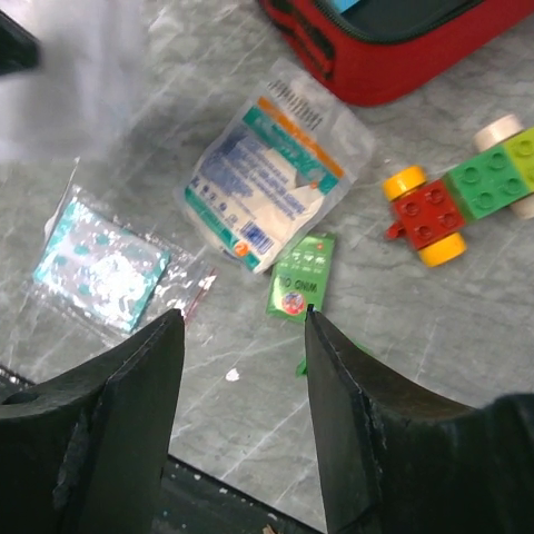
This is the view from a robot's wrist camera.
- To push the brick toy car located at (477, 184) closer to the bagged teal sachet located at (101, 273), which way in the camera image should the gripper shove it, right or left?
- Left.
- To tow the brick toy car located at (477, 184) toward the nearer side edge of the picture, do you pull it right?
- Yes.
- Measuring horizontal pixel position from the image's left edge, is the teal-and-orange gauze packet located at (267, 178) farther from that edge than the bagged teal sachet located at (101, 273)?
- Yes.
